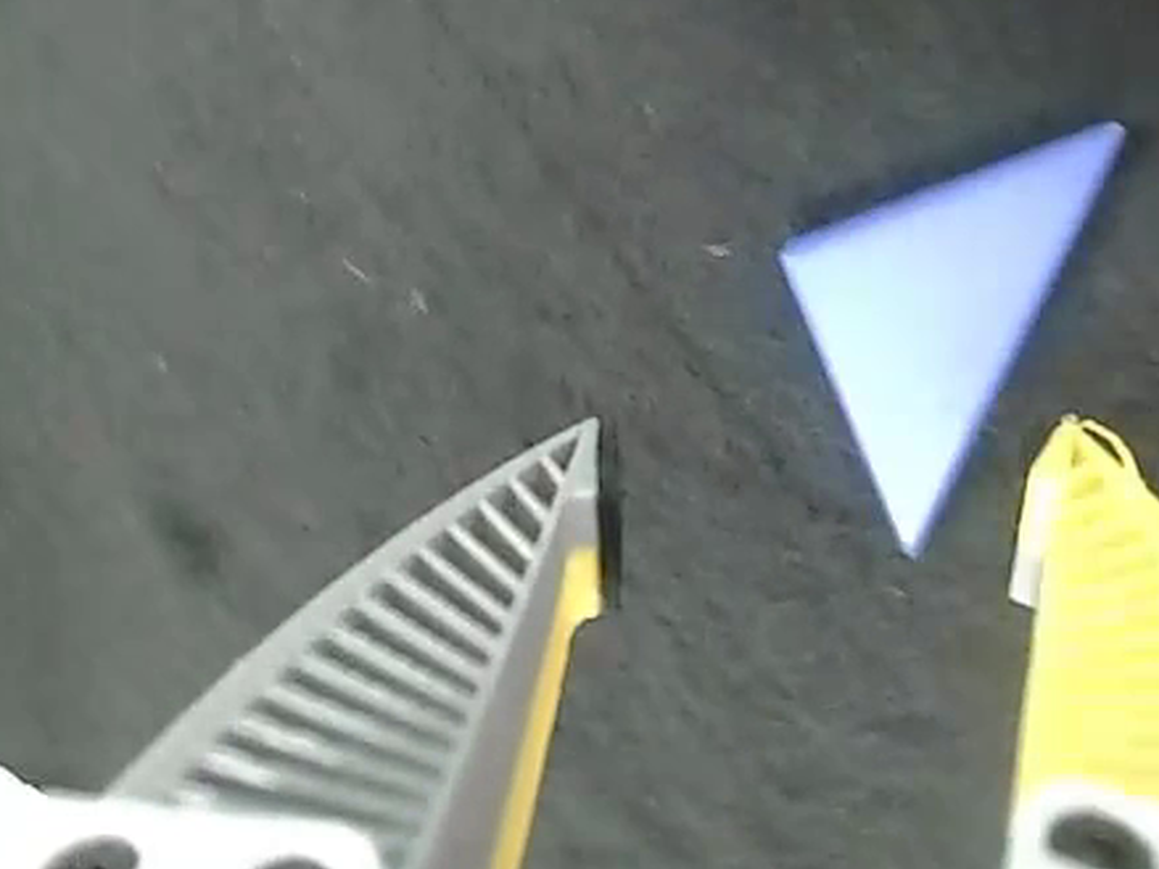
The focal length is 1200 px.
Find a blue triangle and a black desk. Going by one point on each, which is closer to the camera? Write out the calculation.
Blue triangle: at (954, 291), depth ≈ 16.2 cm
Black desk: at (252, 51), depth ≈ 19.6 cm
Compare the depths: 16.2 < 19.6
Closer: blue triangle
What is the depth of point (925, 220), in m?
0.163
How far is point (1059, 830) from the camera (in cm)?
7.4
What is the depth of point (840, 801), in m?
0.191
